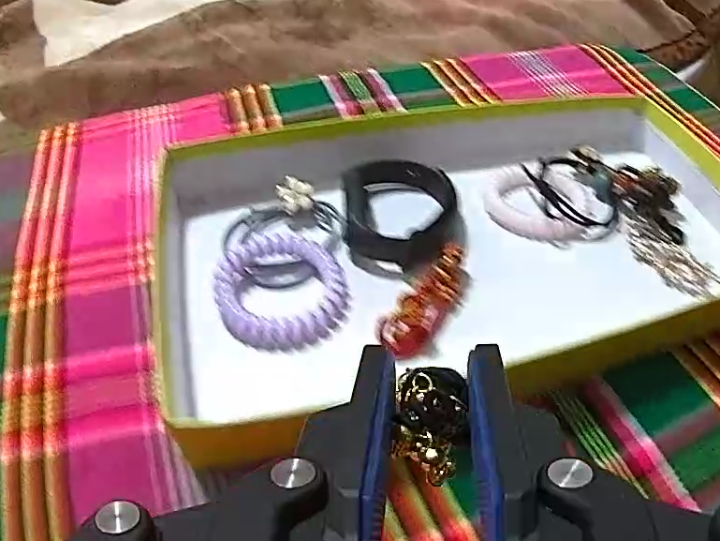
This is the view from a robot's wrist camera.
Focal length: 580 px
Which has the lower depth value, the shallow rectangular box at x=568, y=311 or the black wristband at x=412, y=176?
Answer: shallow rectangular box
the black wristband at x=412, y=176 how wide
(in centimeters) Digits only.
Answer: 5.0
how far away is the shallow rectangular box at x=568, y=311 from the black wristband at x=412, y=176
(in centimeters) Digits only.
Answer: 10.4
